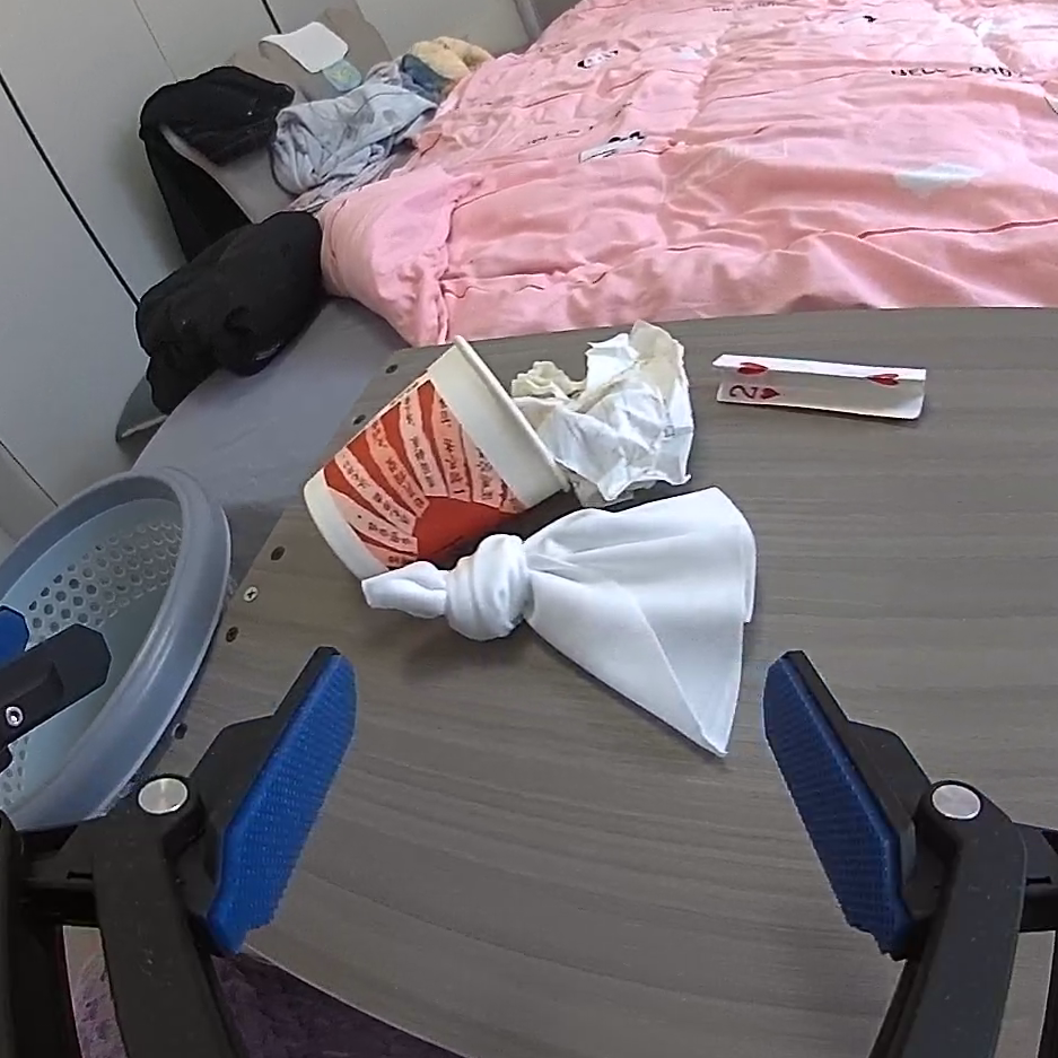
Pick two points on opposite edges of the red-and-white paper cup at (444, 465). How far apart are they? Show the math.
True span ≈ 8.1 cm
Endpoints: (330, 548), (519, 412)
Span in pixels = √((519 − 330)² + (548 − 412)²) = 233 px
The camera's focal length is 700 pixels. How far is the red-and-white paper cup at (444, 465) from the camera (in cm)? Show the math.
Depth = focal length × true span / span in pixels = 700 × 8.1 / 233 = 24.3 cm
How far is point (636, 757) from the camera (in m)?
0.190
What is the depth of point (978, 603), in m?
0.182
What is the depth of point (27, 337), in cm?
118.3
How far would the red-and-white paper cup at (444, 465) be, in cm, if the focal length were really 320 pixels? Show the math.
Depth = focal length × true span / span in pixels = 320 × 8.1 / 233 = 11.1 cm
